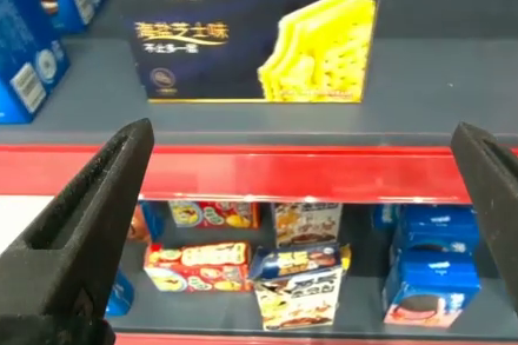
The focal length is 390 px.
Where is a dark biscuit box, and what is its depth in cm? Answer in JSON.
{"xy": [247, 15], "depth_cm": 23.8}
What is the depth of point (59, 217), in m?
0.084
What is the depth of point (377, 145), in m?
0.258
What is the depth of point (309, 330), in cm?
57.8
